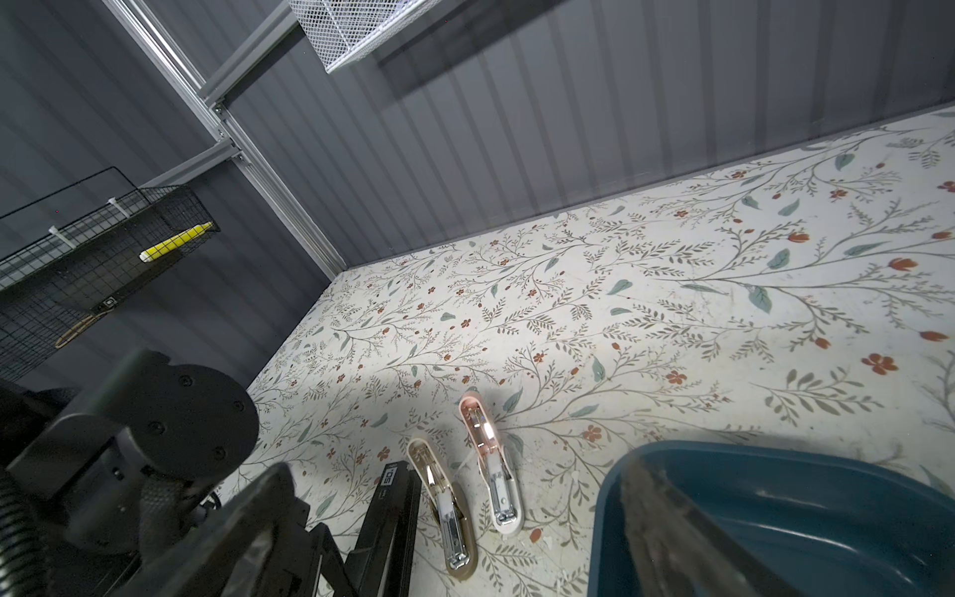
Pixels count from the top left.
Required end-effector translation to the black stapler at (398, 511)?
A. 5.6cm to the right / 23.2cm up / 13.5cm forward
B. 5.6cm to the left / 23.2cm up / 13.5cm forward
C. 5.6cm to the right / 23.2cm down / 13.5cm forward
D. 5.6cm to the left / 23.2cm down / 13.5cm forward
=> D. 5.6cm to the left / 23.2cm down / 13.5cm forward
